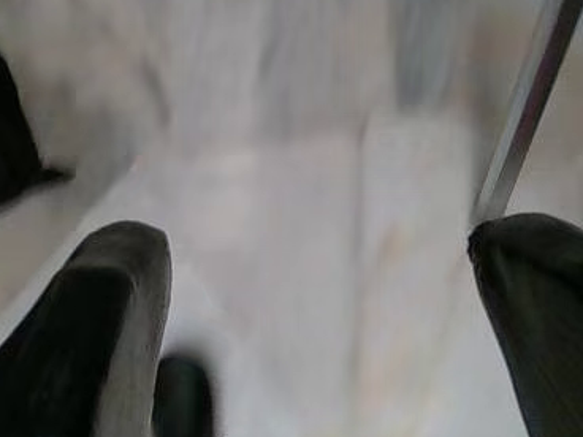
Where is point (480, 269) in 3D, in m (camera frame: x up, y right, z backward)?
(-0.008, 0.029, -0.101)

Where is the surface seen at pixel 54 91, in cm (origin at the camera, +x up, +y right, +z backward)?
(13.7, -25.5, -65.7)

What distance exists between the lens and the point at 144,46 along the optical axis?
67.0 centimetres

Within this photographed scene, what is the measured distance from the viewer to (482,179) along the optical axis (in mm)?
701

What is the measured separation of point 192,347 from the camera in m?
0.67

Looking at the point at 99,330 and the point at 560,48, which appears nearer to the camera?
the point at 99,330

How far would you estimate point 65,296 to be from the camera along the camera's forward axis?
0.229 ft

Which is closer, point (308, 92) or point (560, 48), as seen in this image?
point (560, 48)

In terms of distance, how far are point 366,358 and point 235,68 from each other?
1.103ft

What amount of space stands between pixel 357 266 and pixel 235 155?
17.4 centimetres

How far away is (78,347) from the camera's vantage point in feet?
0.20

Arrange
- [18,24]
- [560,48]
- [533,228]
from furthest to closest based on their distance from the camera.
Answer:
[18,24] → [560,48] → [533,228]

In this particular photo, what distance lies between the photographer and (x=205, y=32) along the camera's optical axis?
2.217ft

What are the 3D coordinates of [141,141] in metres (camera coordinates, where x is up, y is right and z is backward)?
(0.083, -0.160, -0.668)

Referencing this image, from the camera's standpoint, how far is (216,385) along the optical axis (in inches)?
26.40

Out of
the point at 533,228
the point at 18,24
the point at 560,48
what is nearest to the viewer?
the point at 533,228

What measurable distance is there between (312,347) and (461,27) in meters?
0.38

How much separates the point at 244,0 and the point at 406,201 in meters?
0.28

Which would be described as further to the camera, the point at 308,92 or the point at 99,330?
the point at 308,92

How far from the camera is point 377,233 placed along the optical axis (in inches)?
27.20

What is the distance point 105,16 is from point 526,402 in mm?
672

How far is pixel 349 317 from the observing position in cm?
68.6

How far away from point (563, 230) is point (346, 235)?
23.35 inches
